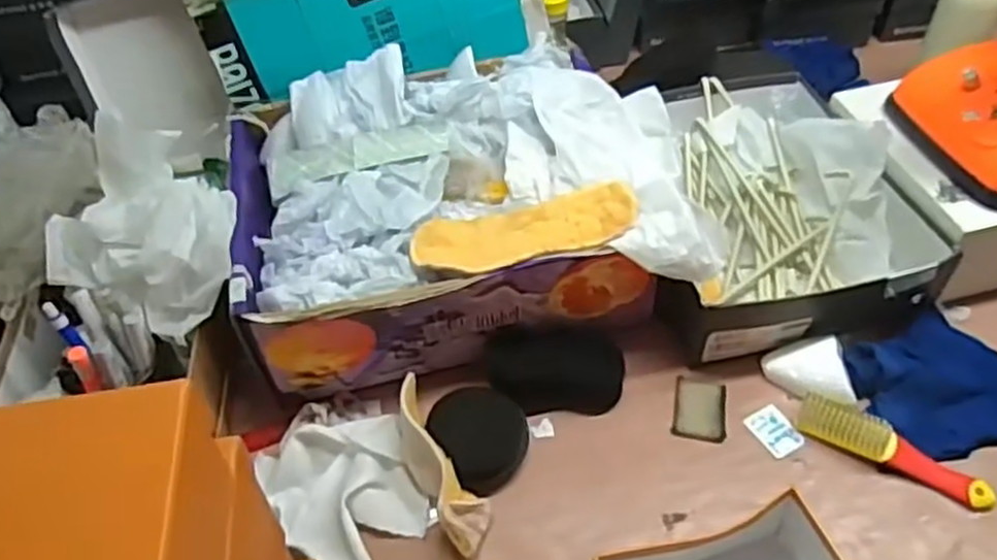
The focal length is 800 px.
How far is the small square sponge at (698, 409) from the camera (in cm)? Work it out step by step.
Opposite edges: (698, 380), (698, 440)
Physical size ≈ 5.6 cm
Apparent size = 440 - 380 = 60 px
Distance = focal length × physical size / apparent size = 800 × 5.6 / 60 = 74.7 cm
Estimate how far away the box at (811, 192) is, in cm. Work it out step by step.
Opposite edges: (660, 280), (948, 280)
Physical size ≈ 30.9 cm
Apparent size = 948 - 660 = 288 px
Distance = focal length × physical size / apparent size = 800 × 30.9 / 288 = 85.8 cm
